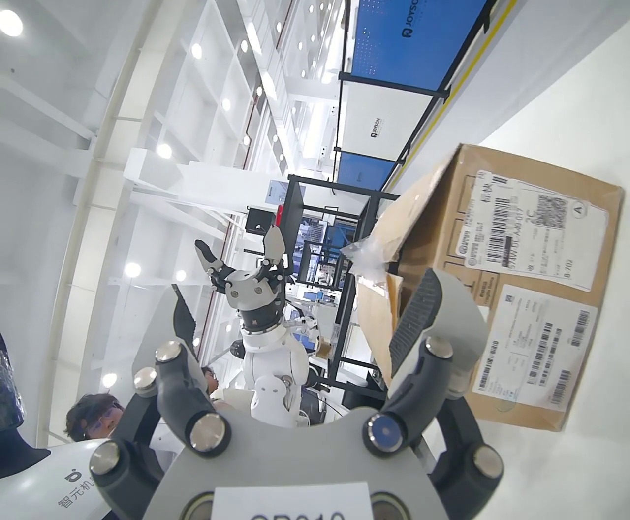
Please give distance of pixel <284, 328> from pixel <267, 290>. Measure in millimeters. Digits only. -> 74
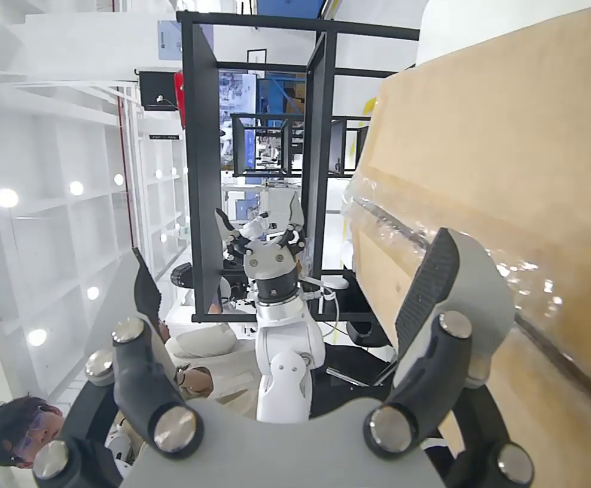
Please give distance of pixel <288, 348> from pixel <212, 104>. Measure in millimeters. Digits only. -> 691
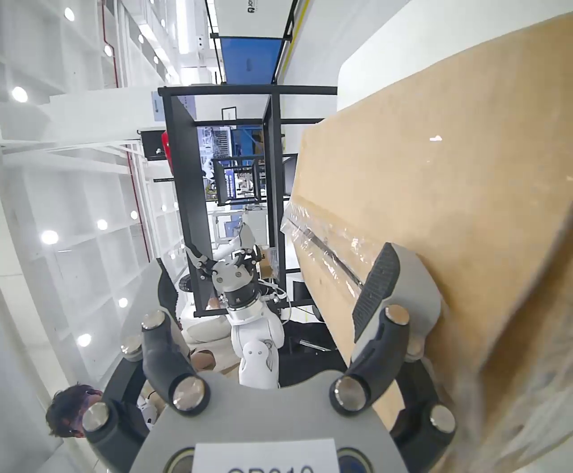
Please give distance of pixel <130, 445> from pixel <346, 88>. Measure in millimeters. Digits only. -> 622
